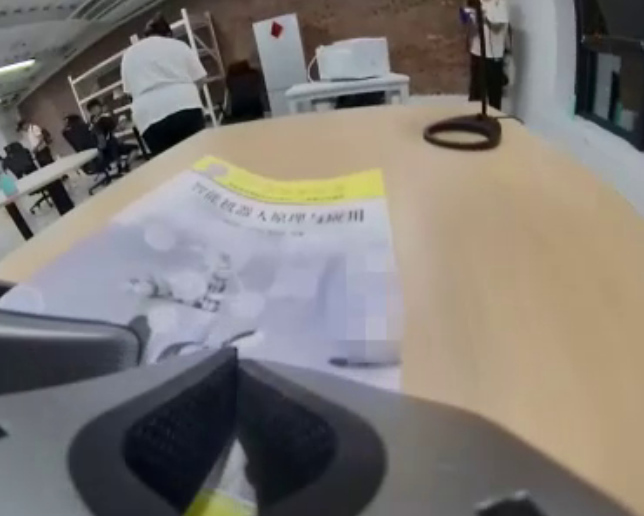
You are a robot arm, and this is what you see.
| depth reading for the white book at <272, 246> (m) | 0.18 |
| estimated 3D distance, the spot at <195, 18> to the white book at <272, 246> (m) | 4.25 |
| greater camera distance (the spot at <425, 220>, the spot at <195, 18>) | spot at <195, 18> |
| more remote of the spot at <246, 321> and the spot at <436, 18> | spot at <436, 18> |
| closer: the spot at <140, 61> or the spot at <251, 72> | spot at <140, 61> |
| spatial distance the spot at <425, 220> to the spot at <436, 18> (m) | 3.71 |
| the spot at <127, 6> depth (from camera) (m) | 2.04 |
